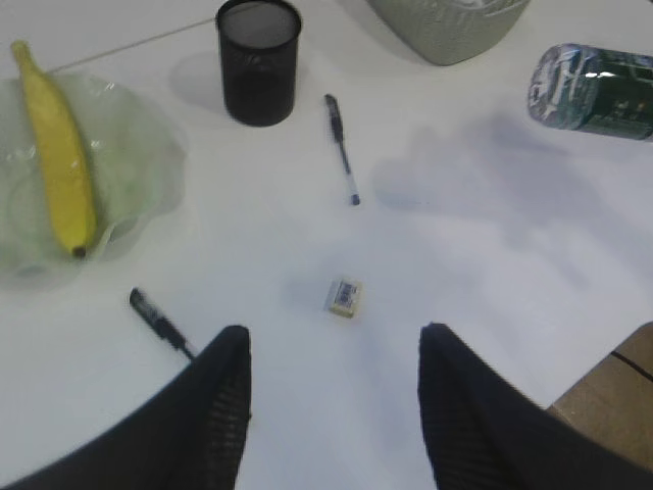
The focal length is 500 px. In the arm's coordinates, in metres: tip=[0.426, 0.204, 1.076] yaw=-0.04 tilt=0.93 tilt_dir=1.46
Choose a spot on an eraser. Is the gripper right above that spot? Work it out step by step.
Eraser: at (344, 296)
Where the gripper would land: (292, 487)
Error right in the image ≈ 0.038 m
Error up in the image ≈ 0.151 m
Image right, in the arm's axes = (cos(yaw), sin(yaw)) = (cos(-0.04), sin(-0.04)) = (0.999, -0.040)
Image up, in the arm's axes = (-sin(yaw), cos(yaw)) = (0.040, 0.999)
Move = error right × image right + error up × image up = 0.038 × (0.999, -0.040) + 0.151 × (0.040, 0.999) = (0.044, 0.149) m
New position = tip + move = (0.426, 0.204) + (0.044, 0.149) = (0.470, 0.353) m
Distance to move = √(0.044² + 0.149²) = 0.155 m
Lined up (within 0.02 m)? 0.155 ≥ 0.02, so no
